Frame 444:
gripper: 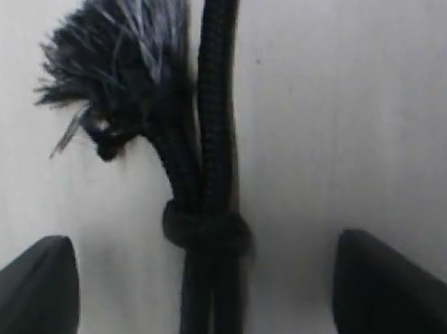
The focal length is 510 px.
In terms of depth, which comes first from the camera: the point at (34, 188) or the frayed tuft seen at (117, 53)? The frayed tuft seen at (117, 53).
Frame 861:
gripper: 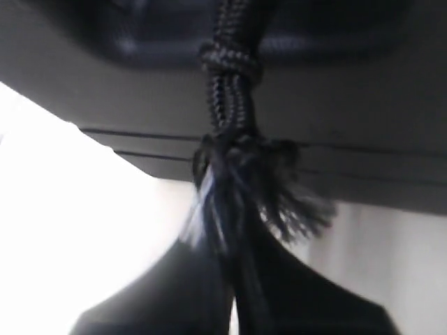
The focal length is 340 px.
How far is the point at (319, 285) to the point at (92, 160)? 0.346 m.
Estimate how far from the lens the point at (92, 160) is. 0.373 m.
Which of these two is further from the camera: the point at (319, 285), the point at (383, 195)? The point at (383, 195).
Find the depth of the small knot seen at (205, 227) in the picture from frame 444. 0.121 m.
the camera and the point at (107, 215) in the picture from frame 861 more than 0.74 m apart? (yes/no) No.
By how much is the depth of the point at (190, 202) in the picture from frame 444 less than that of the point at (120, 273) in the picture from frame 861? 0.177 m.
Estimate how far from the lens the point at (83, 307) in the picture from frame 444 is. 0.144 m.
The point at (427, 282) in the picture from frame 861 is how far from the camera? 0.221 m.
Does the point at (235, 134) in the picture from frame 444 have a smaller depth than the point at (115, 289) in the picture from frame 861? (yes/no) Yes.
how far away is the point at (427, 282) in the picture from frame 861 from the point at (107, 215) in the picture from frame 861 0.267 m.
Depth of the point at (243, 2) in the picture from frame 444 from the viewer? 0.119 m.
